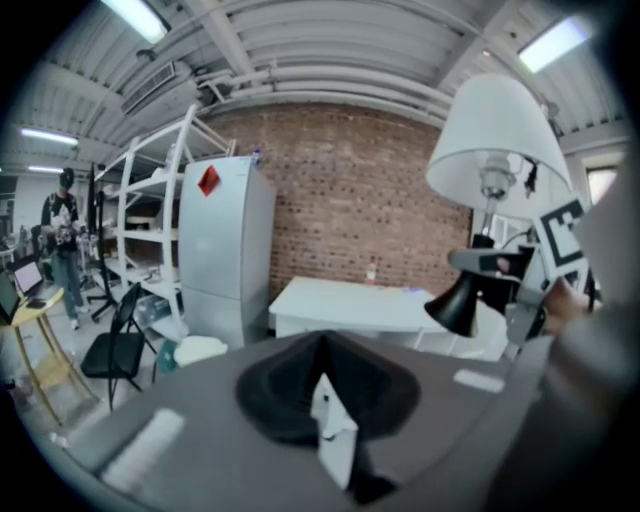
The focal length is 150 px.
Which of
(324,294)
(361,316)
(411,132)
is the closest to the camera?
(361,316)

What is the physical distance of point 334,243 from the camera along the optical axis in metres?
1.343

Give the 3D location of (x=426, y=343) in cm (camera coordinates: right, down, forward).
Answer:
(69.9, 58.2, 79.0)

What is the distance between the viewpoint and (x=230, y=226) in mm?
759

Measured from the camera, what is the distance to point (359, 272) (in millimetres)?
1369

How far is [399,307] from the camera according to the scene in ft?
2.847

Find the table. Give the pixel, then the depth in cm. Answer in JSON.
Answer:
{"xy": [350, 301], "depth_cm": 89.6}

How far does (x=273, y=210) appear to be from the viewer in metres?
1.238

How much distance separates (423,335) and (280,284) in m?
1.241

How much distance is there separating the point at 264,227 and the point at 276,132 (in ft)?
3.334

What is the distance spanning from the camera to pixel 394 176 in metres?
1.231

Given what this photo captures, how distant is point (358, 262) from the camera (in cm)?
135.7

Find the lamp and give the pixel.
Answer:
(495, 141)

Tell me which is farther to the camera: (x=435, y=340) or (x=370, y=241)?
(x=370, y=241)

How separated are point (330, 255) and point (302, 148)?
1046 millimetres

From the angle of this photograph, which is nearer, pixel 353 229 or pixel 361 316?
pixel 361 316

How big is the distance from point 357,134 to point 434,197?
0.972m

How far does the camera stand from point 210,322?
0.860 meters

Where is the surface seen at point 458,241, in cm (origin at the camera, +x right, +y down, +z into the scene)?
(147.1, -15.0, 127.3)
